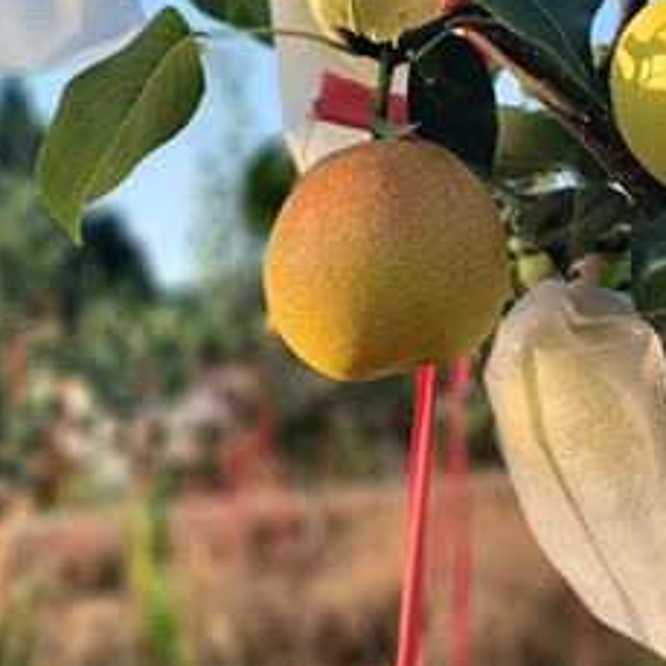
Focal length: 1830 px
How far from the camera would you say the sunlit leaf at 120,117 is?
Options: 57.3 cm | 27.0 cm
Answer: 57.3 cm
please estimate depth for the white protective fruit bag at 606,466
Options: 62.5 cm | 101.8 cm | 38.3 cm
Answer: 62.5 cm
